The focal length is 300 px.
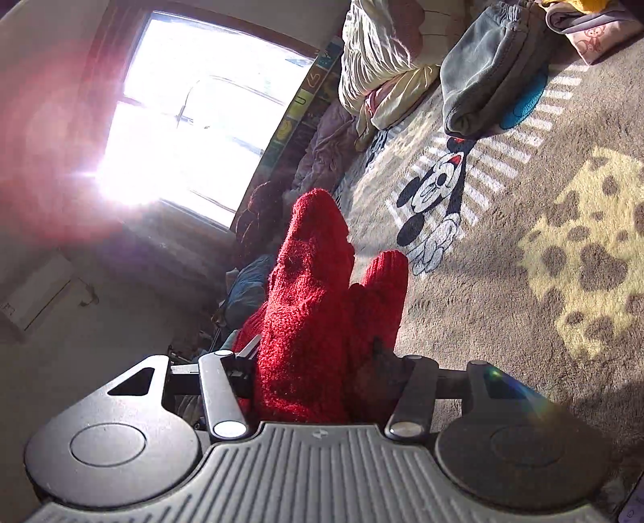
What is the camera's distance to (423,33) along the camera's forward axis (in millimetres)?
491

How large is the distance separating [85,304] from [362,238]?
2.363 meters

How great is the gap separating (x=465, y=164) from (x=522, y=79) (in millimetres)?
153

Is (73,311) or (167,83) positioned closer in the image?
(167,83)

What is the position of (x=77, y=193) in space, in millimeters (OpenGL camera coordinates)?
(-1909, 618, -1753)

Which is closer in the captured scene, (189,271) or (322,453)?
(322,453)

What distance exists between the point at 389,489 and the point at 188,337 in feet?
8.025

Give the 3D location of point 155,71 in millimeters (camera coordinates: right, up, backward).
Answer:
(-1071, 1316, -1431)

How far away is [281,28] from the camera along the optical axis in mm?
1257

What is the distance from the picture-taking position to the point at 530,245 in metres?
0.205

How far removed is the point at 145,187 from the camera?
6.259ft

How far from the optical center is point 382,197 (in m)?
0.610

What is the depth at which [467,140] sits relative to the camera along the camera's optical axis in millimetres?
368

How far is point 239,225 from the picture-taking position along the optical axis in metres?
1.664

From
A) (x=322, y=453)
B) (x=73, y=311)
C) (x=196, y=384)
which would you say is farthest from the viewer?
(x=73, y=311)

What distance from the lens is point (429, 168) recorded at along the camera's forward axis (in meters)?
0.459

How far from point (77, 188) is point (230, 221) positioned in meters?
1.361

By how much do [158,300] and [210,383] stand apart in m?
2.604

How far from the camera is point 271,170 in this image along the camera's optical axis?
1706mm

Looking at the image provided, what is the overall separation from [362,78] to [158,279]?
6.960ft

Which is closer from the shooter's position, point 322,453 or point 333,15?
point 322,453

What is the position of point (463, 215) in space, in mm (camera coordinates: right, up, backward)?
(172, 66, -324)

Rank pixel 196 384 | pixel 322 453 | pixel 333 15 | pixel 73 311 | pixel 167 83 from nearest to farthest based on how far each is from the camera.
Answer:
pixel 322 453, pixel 196 384, pixel 333 15, pixel 167 83, pixel 73 311
